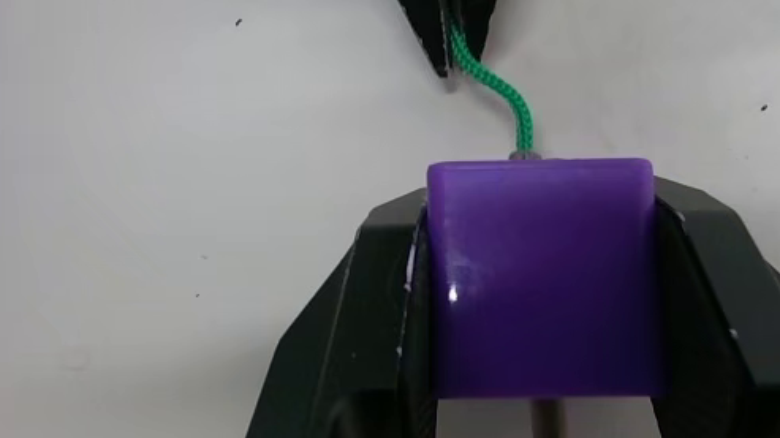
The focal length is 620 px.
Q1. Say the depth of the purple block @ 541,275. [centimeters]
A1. 7.7 centimeters.

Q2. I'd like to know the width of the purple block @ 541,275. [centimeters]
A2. 2.7 centimeters.

